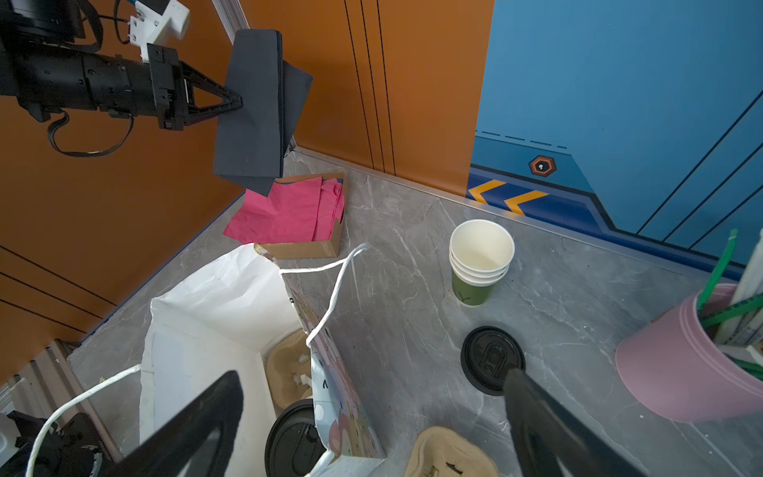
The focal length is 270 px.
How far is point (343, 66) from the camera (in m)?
0.606
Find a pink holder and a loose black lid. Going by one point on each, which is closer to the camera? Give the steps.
Pink holder: at (681, 363), depth: about 30.1 cm
Loose black lid: at (491, 359), depth: about 39.6 cm
Compare the depths: 30.1 < 39.6
Answer: pink holder
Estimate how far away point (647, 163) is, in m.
0.423
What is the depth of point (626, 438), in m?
0.351
